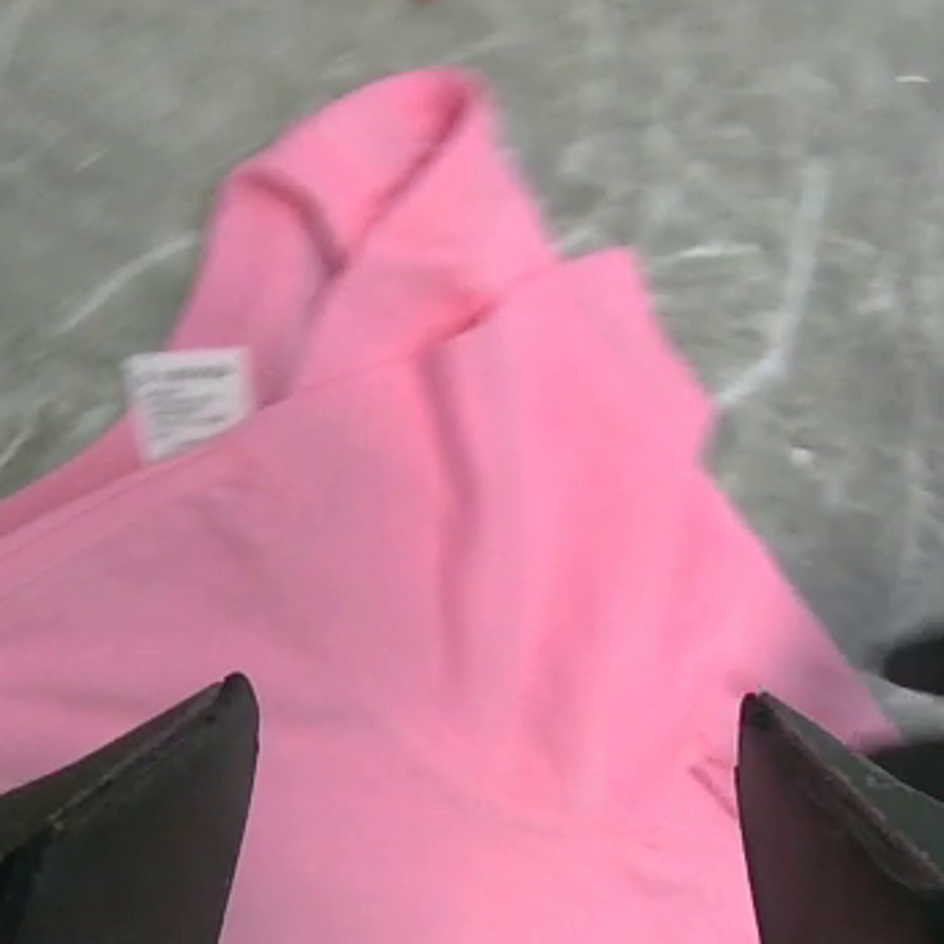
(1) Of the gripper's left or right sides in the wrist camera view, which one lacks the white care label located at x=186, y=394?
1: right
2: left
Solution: 1
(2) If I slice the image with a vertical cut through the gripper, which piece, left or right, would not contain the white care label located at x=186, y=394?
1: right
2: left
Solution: 1
